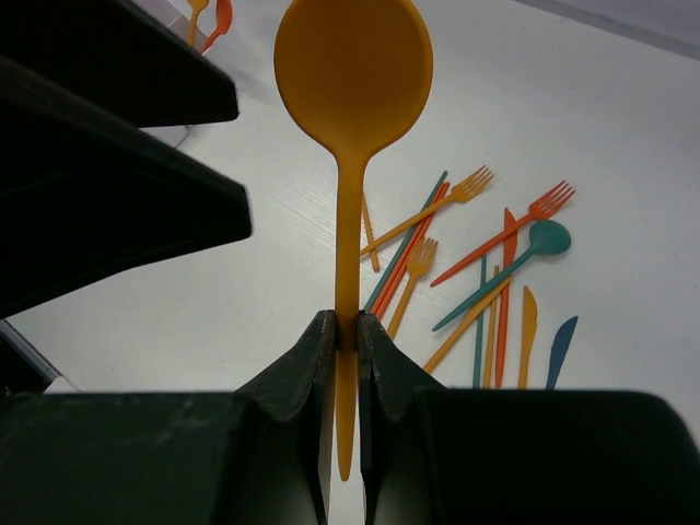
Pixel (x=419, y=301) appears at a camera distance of 44.5cm.
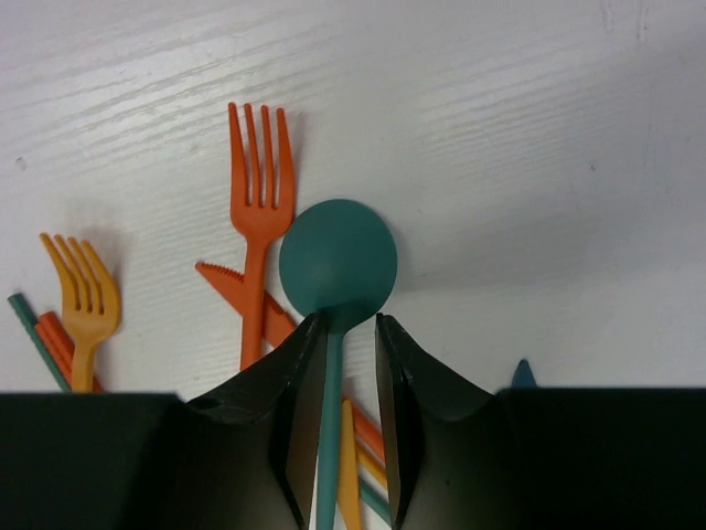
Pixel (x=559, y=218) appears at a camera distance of 15.1cm.
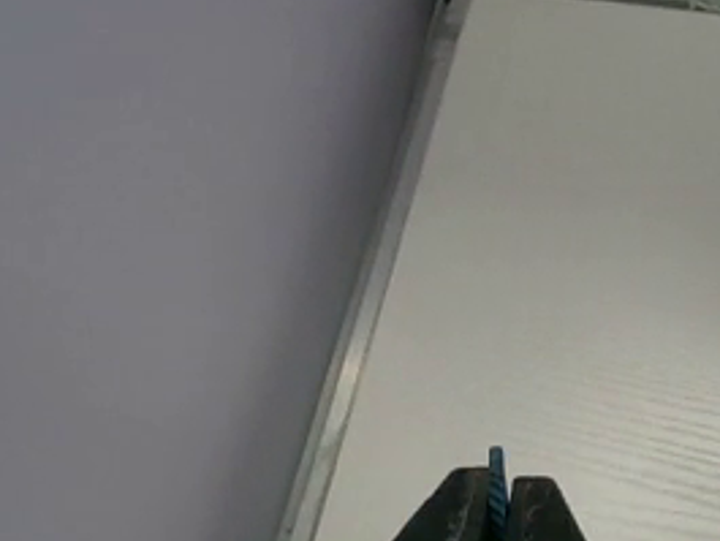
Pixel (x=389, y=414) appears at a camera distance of 43.3cm.
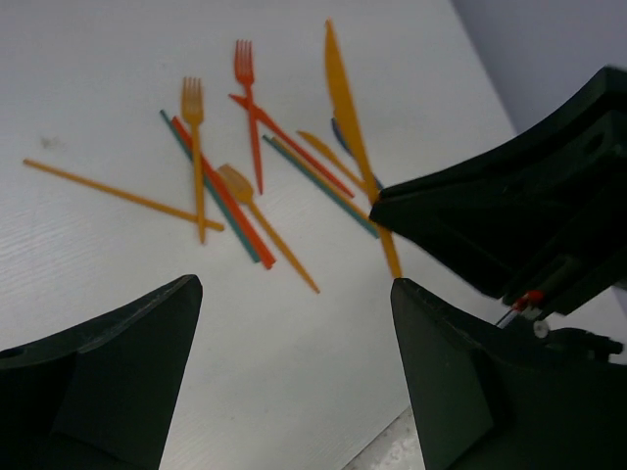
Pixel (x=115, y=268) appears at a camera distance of 35.7cm.
